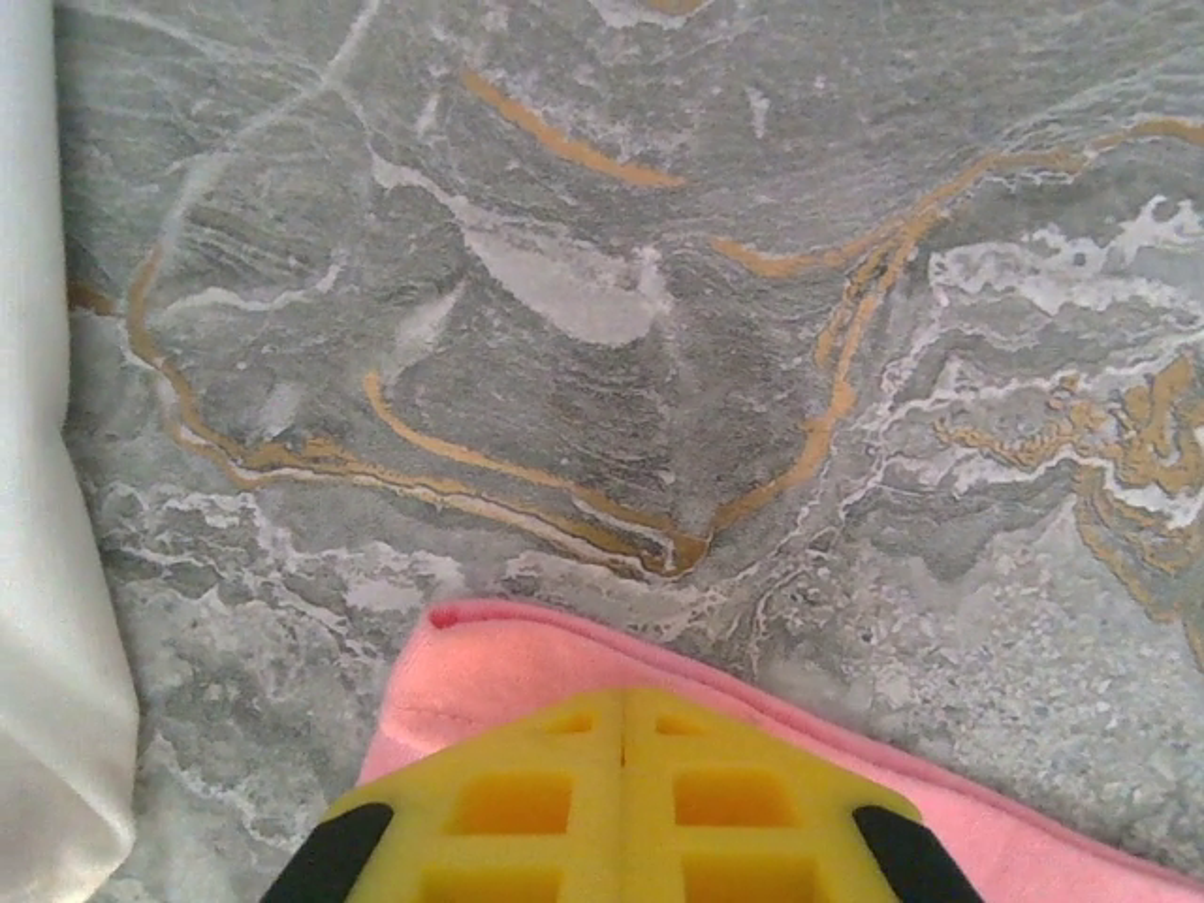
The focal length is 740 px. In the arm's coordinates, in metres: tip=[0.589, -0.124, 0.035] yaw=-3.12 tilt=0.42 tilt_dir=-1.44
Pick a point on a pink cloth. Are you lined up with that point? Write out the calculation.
Pink cloth: at (482, 663)
Where the gripper would land: (624, 709)
Gap right in the image ≈ -0.018 m
Gap up in the image ≈ 0.007 m
Image right, in the arm's axes = (cos(yaw), sin(yaw)) = (cos(-3.12), sin(-3.12)) = (-1.000, -0.022)
Image up, in the arm's axes = (-sin(yaw), cos(yaw)) = (0.022, -1.000)
Move = gap right · image right + gap up · image up = -0.018 · (-1.000, -0.022) + 0.007 · (0.022, -1.000) = (0.018, -0.007) m
New position = tip + move = (0.589, -0.124) + (0.018, -0.007) = (0.607, -0.131) m
Distance to move = √(0.018² + (-0.007)²) = 0.019 m
Lined up (within 0.02 m)? 0.019 < 0.02, so yes
